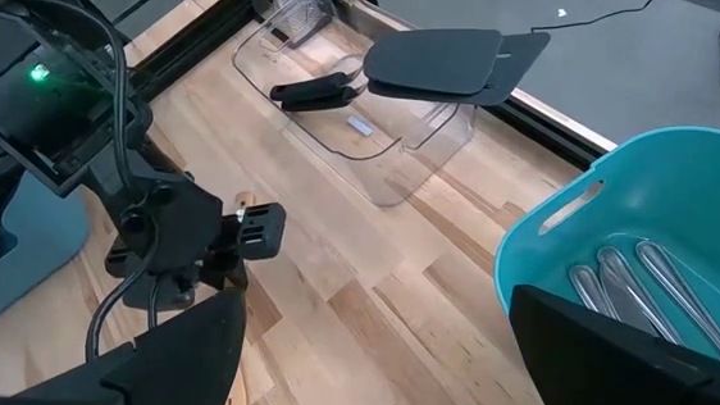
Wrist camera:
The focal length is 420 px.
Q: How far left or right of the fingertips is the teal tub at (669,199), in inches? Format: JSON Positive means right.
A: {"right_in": 9.5}
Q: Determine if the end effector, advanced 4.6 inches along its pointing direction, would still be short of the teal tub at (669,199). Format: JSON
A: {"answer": true}
